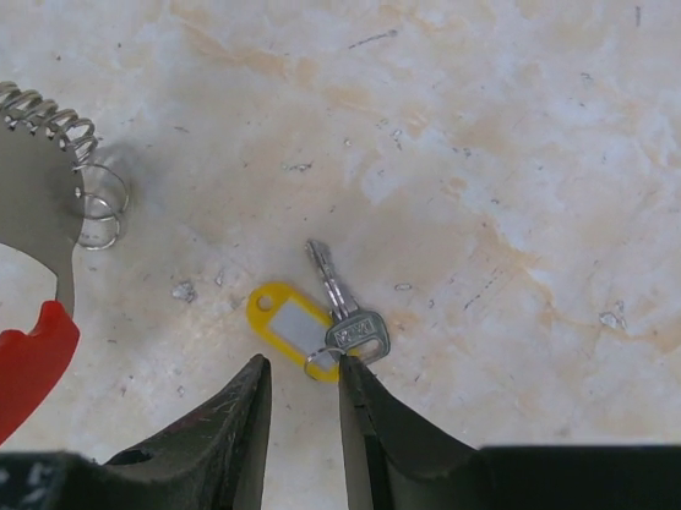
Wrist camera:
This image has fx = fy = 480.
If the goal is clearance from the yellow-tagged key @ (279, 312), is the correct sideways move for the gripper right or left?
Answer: right
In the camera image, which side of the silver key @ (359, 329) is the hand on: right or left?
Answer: left
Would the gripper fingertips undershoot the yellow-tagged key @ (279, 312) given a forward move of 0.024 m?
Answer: yes
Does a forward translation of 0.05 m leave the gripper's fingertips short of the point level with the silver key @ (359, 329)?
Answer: no
